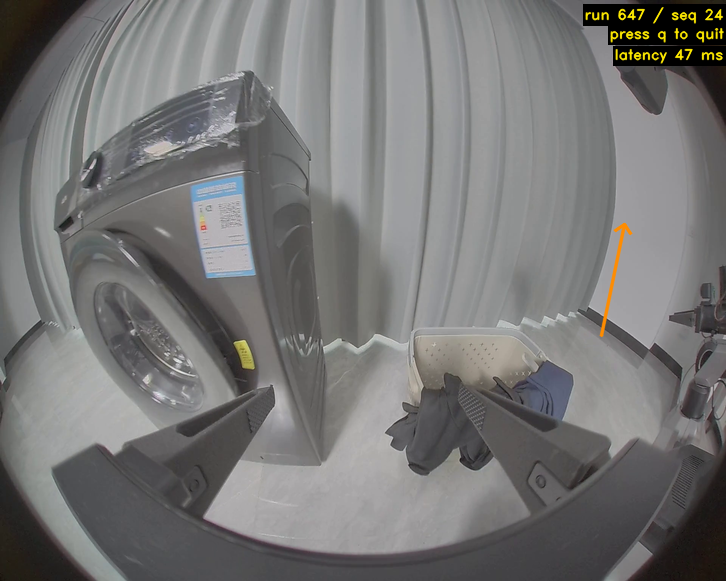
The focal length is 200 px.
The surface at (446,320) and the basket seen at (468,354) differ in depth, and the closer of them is the basket seen at (468,354).
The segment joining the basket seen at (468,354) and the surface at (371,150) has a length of 78 centimetres.
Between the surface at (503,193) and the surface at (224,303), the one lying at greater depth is the surface at (503,193).
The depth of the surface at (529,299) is 98 centimetres.
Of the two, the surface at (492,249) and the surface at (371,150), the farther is the surface at (492,249).
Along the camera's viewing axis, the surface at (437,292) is 90 centimetres out.
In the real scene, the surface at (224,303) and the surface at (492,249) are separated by 107 centimetres, point to point.
